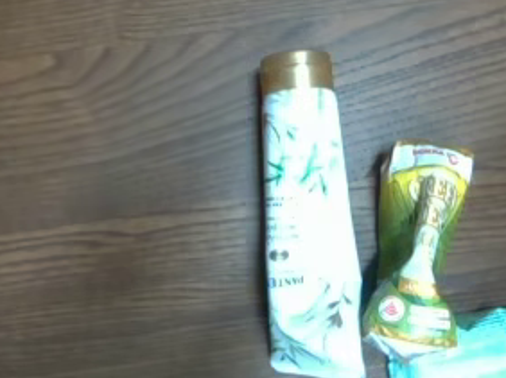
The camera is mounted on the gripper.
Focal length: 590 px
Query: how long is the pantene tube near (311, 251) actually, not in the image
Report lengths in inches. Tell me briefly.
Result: 8.0 inches end to end.
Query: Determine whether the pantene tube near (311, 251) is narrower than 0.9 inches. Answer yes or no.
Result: No
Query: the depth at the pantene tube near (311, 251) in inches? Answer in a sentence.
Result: The depth is 14.2 inches.
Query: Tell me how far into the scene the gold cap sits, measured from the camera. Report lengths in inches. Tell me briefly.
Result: 14.8 inches.
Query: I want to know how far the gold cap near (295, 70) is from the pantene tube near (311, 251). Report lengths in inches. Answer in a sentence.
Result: I'd say 4.5 inches.
